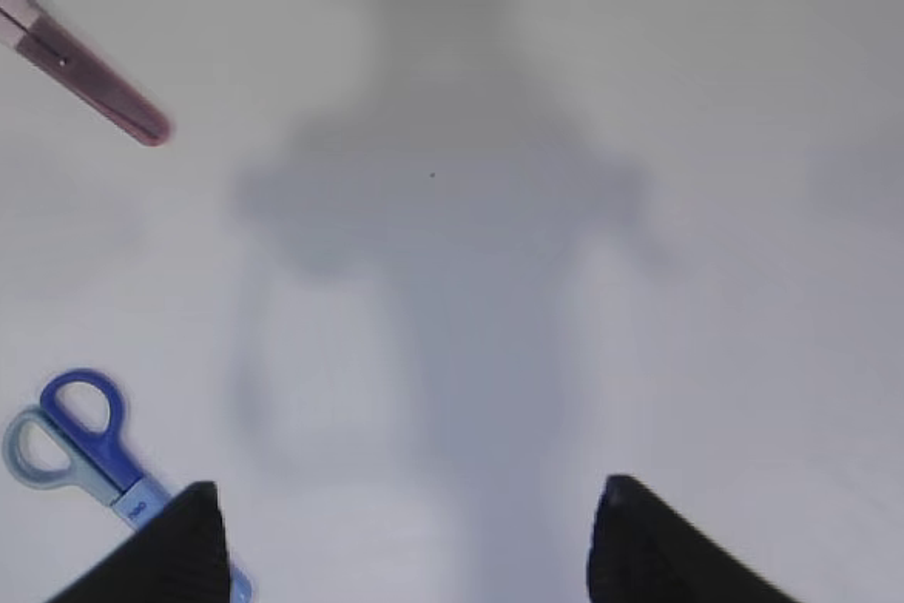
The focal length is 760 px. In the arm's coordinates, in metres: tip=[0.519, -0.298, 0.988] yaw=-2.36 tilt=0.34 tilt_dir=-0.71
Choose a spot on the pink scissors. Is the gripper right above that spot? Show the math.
Pink scissors: pixel (64, 64)
Going straight down, the gripper lands at: (410, 362)
Offset right in the image: about -0.144 m
Offset up in the image: about 0.123 m
Image right, in the arm's axes = (cos(yaw), sin(yaw)) = (cos(-2.36), sin(-2.36)) = (-0.710, -0.704)
Image up, in the arm's axes = (-sin(yaw), cos(yaw)) = (0.704, -0.710)
Move = offset right * image right + offset up * image up = -0.144 * (-0.710, -0.704) + 0.123 * (0.704, -0.710) = (0.189, 0.014) m
New position = tip + move = (0.519, -0.298) + (0.189, 0.014) = (0.708, -0.284) m
Length of the move = sqrt(0.189^2 + 0.014^2) = 0.190 m
Lined up (within 0.02 m)? 0.190 >= 0.02, so no
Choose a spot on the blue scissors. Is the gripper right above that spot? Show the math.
Blue scissors: pixel (94, 454)
Going straight down, the gripper lands at: (410, 362)
Offset right in the image: about -0.129 m
Offset up in the image: about -0.037 m
Image right, in the arm's axes = (cos(yaw), sin(yaw)) = (cos(-2.36), sin(-2.36)) = (-0.710, -0.704)
Image up, in the arm's axes = (-sin(yaw), cos(yaw)) = (0.704, -0.710)
Move = offset right * image right + offset up * image up = -0.129 * (-0.710, -0.704) + (-0.037) * (0.704, -0.710) = (0.066, 0.117) m
New position = tip + move = (0.519, -0.298) + (0.066, 0.117) = (0.585, -0.181) m
Length of the move = sqrt(0.066^2 + 0.117^2) = 0.134 m
Lined up (within 0.02 m)? 0.134 >= 0.02, so no
